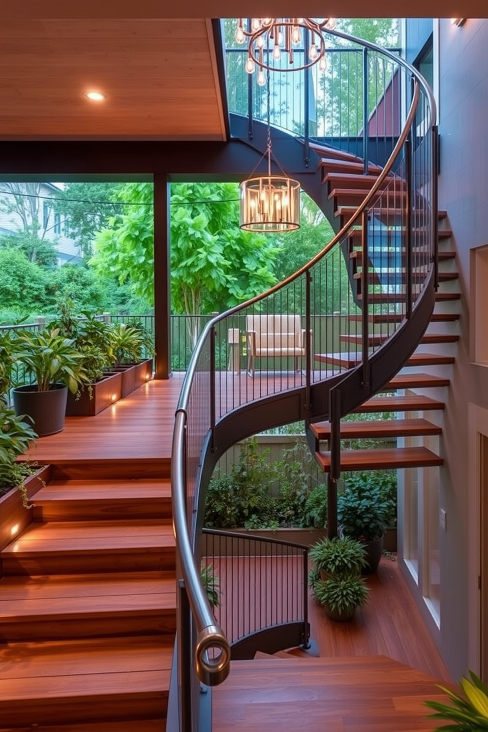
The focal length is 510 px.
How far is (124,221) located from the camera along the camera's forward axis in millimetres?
11250

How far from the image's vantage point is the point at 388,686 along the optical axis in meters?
3.18

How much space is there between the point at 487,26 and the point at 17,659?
5061mm

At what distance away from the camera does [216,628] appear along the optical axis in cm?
104

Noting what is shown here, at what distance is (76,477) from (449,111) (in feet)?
15.1

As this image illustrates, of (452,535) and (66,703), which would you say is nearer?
(66,703)

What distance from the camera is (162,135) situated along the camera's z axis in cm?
579

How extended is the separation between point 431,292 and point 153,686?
3.18 meters

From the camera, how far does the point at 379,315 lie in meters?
3.96

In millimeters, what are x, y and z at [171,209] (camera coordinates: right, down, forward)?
(-1495, -3240, 10562)

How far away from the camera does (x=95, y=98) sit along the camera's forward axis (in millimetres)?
4691

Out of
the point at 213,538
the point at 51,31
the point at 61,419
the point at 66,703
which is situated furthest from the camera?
the point at 213,538

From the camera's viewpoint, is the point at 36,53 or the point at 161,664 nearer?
the point at 161,664

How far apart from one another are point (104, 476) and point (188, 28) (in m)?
3.10

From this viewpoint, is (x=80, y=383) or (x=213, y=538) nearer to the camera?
(x=80, y=383)

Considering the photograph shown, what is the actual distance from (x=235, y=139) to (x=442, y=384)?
3675 millimetres

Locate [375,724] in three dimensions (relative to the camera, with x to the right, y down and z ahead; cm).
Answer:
(73, 199, 283)

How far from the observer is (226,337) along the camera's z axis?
6.09 m

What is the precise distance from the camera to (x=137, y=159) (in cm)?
606

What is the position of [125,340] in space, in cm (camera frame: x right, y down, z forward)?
(-142, -30, 611)

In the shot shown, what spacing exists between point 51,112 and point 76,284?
8.88 m

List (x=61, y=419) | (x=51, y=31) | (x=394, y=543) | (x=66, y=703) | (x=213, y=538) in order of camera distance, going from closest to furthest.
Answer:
(x=66, y=703) < (x=51, y=31) < (x=61, y=419) < (x=213, y=538) < (x=394, y=543)

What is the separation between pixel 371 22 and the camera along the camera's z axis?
10.0 metres
